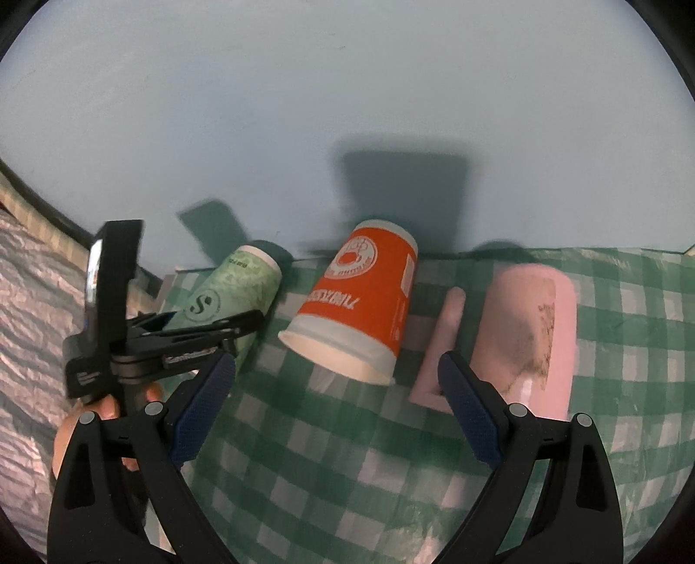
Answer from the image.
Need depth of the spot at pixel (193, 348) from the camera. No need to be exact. 15 cm
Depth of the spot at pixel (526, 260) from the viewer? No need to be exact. 19 cm
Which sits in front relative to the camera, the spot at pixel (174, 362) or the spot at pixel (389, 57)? the spot at pixel (389, 57)
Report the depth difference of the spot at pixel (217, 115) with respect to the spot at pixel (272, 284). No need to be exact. -11 cm
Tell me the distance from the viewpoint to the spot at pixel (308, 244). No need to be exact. 27 cm
